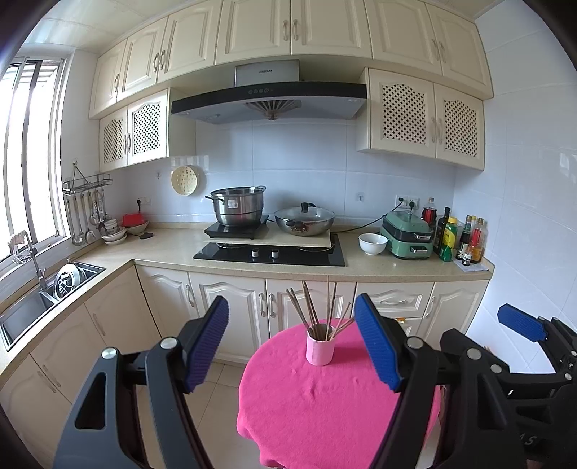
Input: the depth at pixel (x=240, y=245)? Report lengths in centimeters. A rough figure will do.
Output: 118
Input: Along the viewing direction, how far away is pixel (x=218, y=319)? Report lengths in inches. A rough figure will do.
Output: 4
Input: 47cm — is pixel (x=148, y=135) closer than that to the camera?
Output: no
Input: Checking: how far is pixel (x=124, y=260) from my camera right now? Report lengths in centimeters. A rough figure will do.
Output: 102
